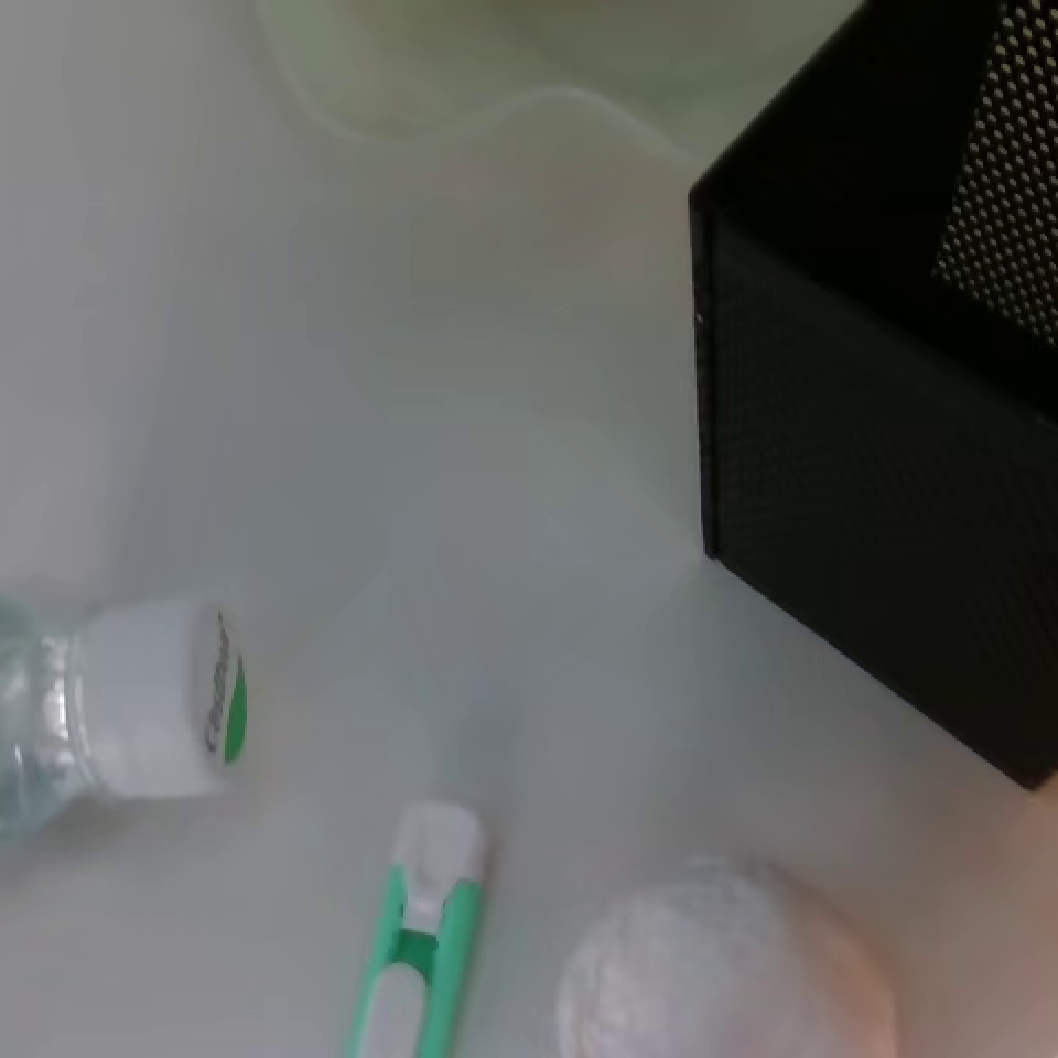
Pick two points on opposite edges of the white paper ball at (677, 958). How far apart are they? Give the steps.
Real size ≈ 4.9 cm
Opposite edges: (569, 958), (871, 958)
Size in the image = 871 − 569 = 302 px
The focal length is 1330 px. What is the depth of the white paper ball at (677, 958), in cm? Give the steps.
Distance = focal length × real size / size in the image = 1330 × 4.9 / 302 = 21.6 cm
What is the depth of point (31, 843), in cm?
24.3
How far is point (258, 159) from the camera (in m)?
0.297
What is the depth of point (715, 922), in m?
0.224
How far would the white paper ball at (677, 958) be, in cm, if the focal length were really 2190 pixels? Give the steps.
Distance = focal length × real size / size in the image = 2190 × 4.9 / 302 = 35.5 cm
